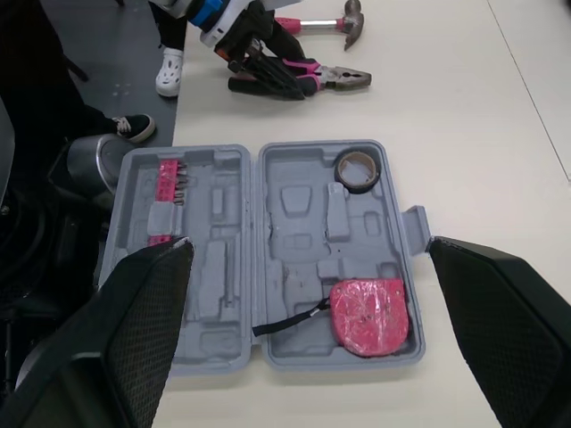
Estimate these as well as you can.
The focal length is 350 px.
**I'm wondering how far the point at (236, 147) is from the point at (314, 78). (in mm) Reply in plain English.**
A straight line from the point at (314, 78) to the point at (236, 147) would be 121 millimeters long.

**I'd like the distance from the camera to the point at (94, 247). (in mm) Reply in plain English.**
In this image, the depth of the point at (94, 247) is roughly 351 millimeters.

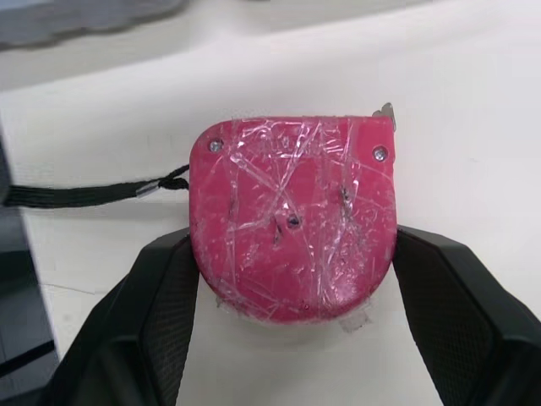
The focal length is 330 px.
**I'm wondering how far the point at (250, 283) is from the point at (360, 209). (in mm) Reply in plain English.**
A straight line from the point at (360, 209) to the point at (250, 283) would be 34 millimeters long.

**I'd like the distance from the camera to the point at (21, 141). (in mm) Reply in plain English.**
In this image, the depth of the point at (21, 141) is roughly 108 millimeters.

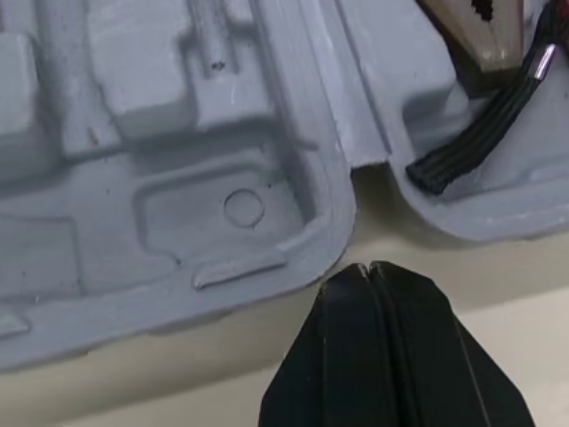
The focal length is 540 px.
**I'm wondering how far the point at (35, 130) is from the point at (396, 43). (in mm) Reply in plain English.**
A straight line from the point at (396, 43) to the point at (35, 130) would be 72 millimeters long.

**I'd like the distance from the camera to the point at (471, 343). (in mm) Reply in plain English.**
In this image, the depth of the point at (471, 343) is roughly 71 millimeters.

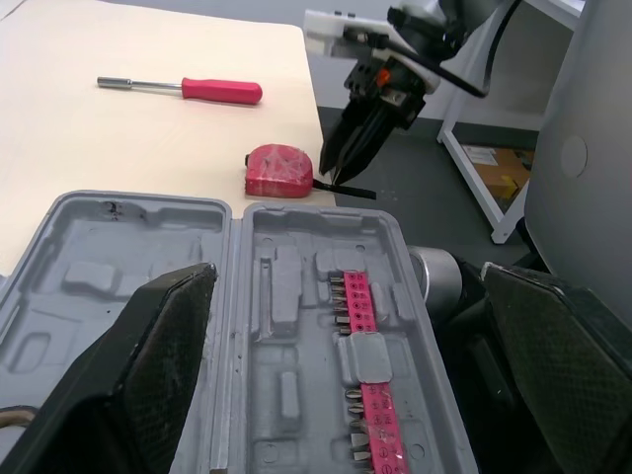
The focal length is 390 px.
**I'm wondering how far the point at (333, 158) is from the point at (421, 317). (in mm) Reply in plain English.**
A straight line from the point at (421, 317) to the point at (333, 158) would be 164 millimeters long.

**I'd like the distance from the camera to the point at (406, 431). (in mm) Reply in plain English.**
In this image, the depth of the point at (406, 431) is roughly 206 millimeters.

